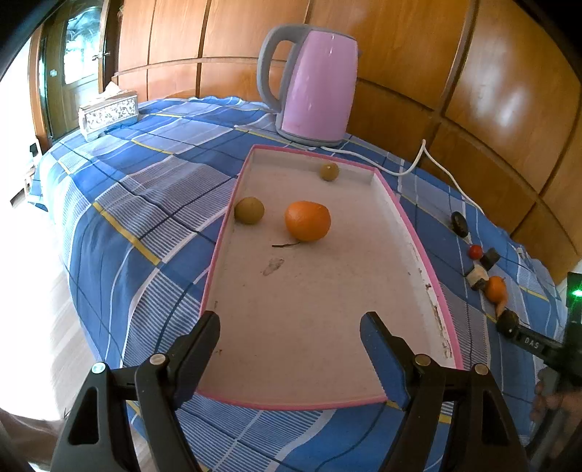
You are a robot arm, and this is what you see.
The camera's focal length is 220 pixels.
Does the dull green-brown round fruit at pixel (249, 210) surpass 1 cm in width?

Yes

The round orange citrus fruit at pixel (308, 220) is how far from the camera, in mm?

191

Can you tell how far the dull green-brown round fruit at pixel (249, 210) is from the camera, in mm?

206

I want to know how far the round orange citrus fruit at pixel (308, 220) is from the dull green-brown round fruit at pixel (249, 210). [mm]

57

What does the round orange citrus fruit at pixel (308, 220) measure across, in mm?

41

